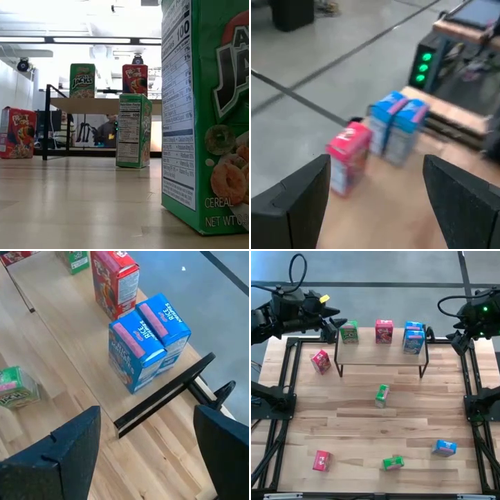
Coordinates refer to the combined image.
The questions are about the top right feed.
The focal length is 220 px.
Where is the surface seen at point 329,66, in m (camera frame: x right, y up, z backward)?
(-0.544, 0.680, -2.608)

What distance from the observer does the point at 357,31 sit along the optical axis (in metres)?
3.413

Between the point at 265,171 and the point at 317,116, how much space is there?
67.6 centimetres

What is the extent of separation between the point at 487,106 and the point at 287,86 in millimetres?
2005

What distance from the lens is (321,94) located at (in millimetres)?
2206

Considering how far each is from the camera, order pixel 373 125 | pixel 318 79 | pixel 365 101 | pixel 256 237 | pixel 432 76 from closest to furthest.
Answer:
pixel 256 237 < pixel 373 125 < pixel 432 76 < pixel 365 101 < pixel 318 79

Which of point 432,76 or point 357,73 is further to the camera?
point 357,73

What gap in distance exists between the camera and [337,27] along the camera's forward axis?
3431 millimetres

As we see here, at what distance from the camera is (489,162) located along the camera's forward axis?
2.357ft

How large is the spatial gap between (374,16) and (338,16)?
2.105 feet

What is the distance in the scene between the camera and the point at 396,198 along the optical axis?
421 millimetres

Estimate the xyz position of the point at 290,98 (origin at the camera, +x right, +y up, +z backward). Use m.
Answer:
(-0.828, 0.258, -2.113)

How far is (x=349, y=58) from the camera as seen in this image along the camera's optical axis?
9.180 ft

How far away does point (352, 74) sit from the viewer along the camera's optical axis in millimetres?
2548

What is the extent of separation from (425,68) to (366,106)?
0.720 metres

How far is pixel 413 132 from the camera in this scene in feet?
1.329

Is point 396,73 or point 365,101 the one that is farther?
point 396,73
